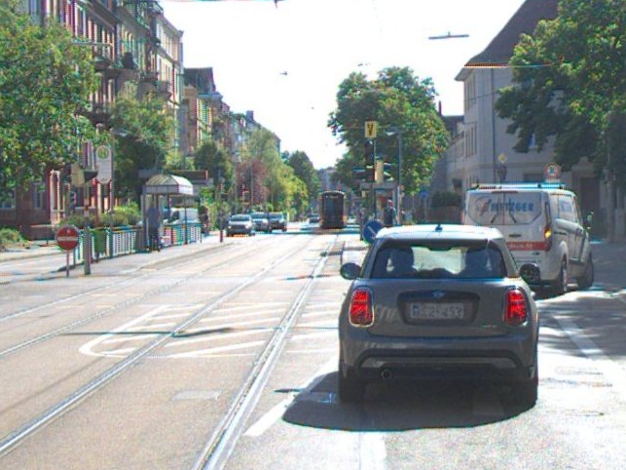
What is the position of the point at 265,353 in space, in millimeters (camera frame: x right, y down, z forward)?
(-494, 1182, 16698)

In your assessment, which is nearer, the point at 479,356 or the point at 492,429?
the point at 492,429

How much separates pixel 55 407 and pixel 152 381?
1714 mm

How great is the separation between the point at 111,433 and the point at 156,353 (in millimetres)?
6067

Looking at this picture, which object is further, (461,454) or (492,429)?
(492,429)

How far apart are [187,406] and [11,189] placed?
220 feet

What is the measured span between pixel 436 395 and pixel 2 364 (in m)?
5.16

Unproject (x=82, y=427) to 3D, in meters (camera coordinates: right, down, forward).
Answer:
(-1.60, 1.28, 11.20)

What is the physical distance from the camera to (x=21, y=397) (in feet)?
43.5

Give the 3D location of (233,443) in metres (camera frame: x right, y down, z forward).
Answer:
(-0.51, 1.30, 10.40)

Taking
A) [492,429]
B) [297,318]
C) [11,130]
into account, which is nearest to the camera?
[492,429]

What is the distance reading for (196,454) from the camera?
9983mm

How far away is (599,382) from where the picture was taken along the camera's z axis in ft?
46.9

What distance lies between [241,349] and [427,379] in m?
3.58

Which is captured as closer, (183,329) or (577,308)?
(183,329)

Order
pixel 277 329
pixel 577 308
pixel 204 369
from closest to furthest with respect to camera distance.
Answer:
pixel 204 369 < pixel 277 329 < pixel 577 308

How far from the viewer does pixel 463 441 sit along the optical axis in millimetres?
10494

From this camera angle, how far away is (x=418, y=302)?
12.6 meters

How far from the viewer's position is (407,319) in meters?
12.6

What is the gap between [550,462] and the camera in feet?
31.9

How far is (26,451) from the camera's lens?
10178 mm

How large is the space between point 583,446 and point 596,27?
39.2m

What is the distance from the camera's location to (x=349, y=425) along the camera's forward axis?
37.2ft
